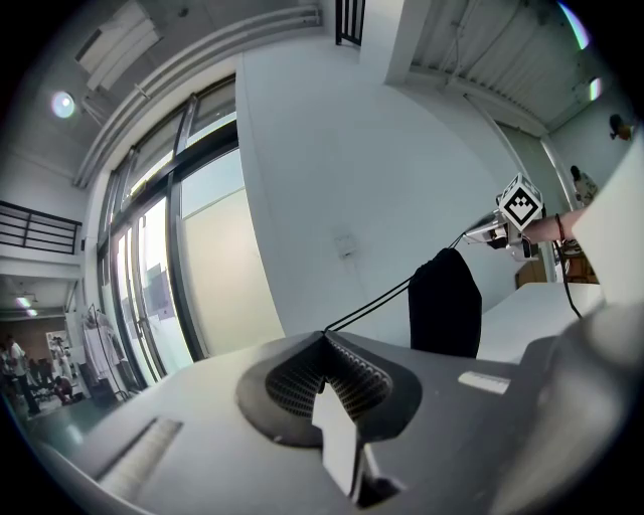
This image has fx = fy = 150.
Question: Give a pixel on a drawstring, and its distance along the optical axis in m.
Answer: (381, 300), 0.630 m

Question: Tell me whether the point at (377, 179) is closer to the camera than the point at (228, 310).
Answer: Yes

